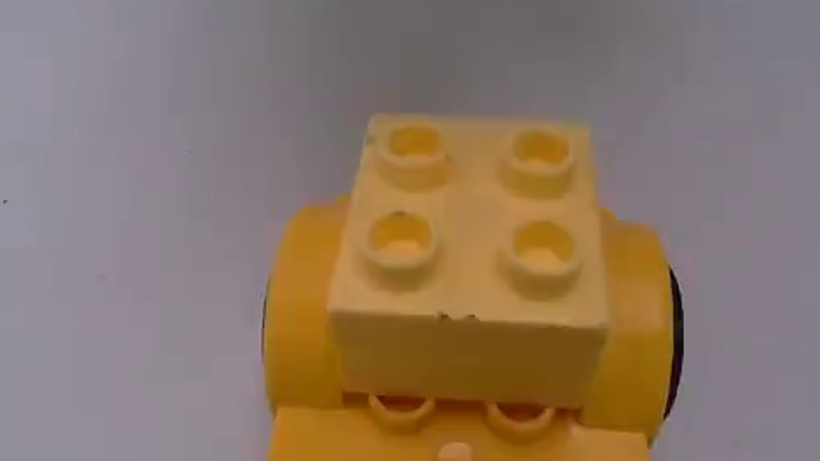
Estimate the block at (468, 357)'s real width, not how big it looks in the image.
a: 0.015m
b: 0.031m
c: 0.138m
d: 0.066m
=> b: 0.031m
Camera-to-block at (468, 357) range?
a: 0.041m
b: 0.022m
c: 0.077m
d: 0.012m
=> c: 0.077m
